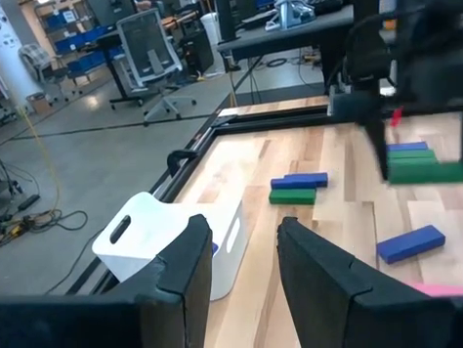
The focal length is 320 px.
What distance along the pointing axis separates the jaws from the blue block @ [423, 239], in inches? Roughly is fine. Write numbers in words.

Nine inches

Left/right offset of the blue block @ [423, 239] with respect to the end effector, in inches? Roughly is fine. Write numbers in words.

Right nine inches

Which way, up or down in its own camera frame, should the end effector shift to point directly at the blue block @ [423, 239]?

Down

